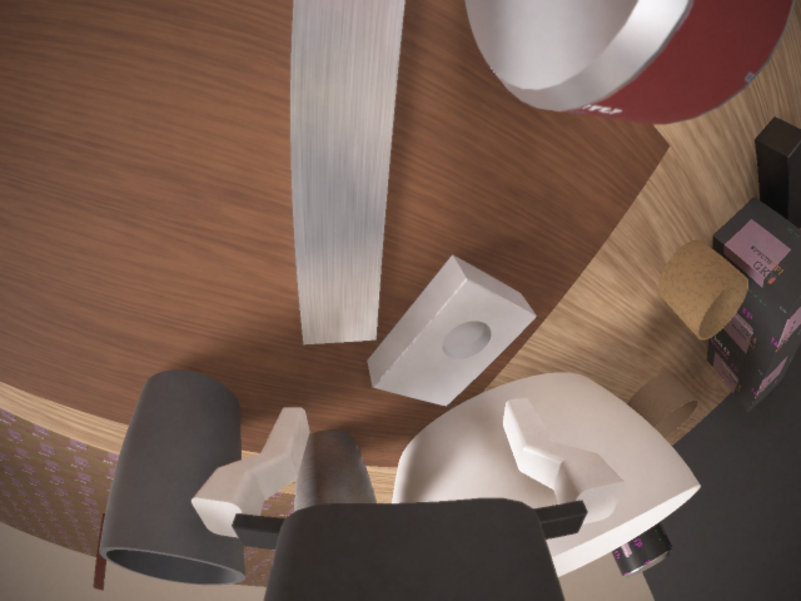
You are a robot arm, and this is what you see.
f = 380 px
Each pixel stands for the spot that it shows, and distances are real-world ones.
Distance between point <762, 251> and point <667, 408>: 6 inches
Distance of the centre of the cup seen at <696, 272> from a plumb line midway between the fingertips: 7 inches
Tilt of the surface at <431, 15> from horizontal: 0°
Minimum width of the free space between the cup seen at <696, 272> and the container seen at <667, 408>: 4 inches
